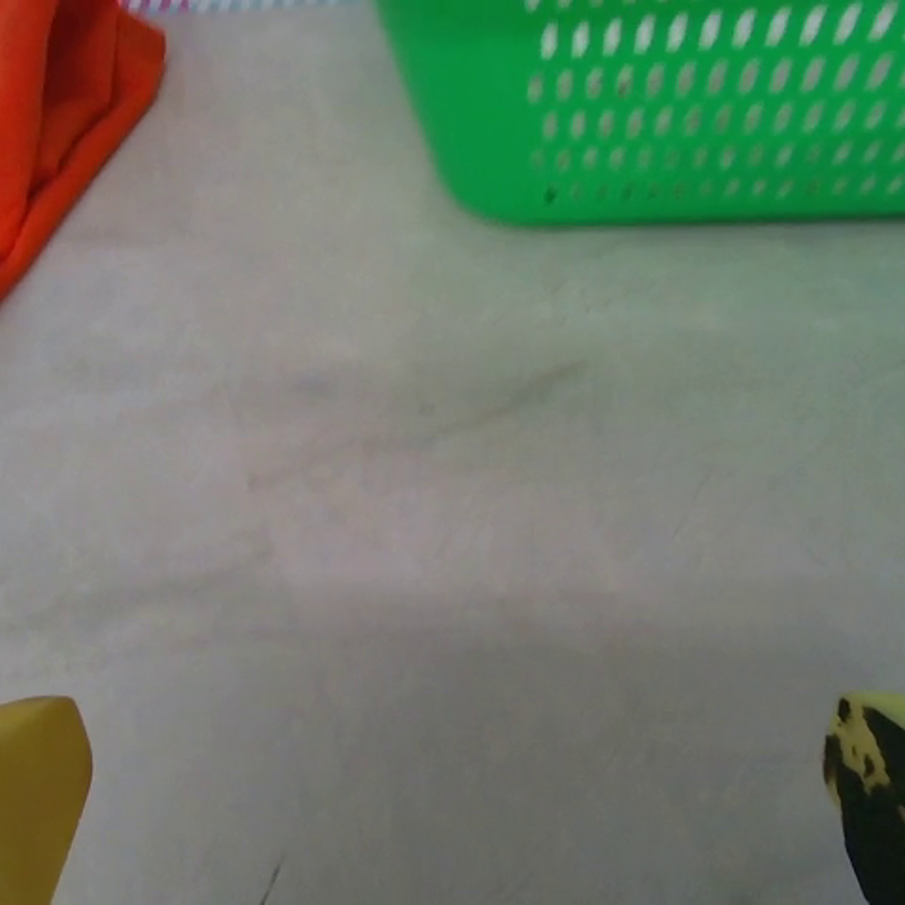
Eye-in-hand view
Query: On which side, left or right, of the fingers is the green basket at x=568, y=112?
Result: right
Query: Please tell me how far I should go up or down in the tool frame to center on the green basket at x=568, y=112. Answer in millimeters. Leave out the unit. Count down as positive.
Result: -68
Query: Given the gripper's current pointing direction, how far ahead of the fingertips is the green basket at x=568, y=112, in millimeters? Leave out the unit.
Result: 142
